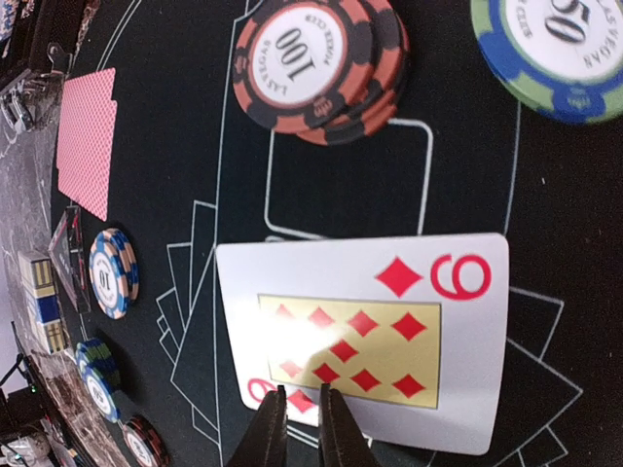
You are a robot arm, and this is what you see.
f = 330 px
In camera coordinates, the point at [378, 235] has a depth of 81 mm.
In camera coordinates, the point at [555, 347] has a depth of 60 mm.
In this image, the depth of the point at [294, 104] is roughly 74 mm.
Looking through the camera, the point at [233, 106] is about 100 mm away.
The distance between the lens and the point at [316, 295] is 93 mm.
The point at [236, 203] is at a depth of 104 mm.
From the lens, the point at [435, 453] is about 79 mm away.
